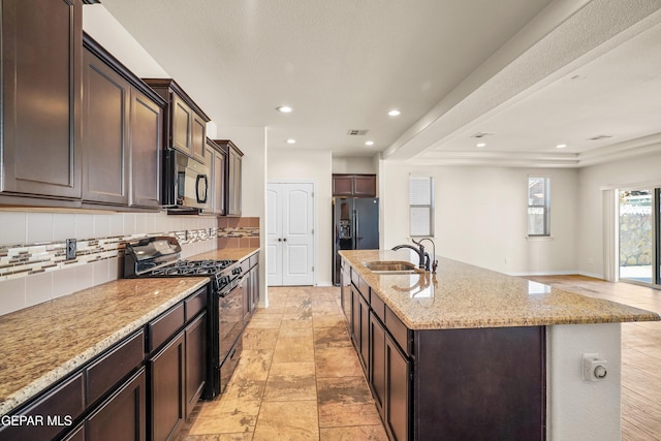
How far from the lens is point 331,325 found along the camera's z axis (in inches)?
143

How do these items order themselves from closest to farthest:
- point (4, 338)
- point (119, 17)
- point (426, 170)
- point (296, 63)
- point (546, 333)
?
point (4, 338) → point (546, 333) → point (119, 17) → point (296, 63) → point (426, 170)

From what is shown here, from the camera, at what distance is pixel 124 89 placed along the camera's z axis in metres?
1.69

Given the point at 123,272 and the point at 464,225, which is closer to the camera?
the point at 123,272

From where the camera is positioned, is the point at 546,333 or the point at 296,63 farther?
the point at 296,63

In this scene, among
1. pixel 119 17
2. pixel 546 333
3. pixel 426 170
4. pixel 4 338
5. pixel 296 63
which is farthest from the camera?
pixel 426 170

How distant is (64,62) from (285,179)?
463 centimetres

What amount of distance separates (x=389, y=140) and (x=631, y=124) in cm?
345

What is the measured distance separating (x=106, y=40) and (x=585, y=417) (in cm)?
344

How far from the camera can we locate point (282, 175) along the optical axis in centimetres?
580

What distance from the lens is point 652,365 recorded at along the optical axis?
271cm

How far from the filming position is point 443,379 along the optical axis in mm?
1310

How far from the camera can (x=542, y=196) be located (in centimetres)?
695

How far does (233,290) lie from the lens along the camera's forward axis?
2600 mm

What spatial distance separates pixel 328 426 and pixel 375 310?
2.53 ft

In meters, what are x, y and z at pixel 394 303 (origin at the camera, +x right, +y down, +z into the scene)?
(0.32, 0.41, 1.51)

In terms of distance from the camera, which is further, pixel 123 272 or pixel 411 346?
pixel 123 272

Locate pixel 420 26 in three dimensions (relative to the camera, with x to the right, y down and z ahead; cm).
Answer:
(63, -134, 209)

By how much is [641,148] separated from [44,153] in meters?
7.68

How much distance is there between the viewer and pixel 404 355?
1397 millimetres

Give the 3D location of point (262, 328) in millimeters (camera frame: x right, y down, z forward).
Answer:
(-796, 1276, 3547)

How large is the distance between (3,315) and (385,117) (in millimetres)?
3861

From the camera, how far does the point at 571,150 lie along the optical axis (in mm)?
6066
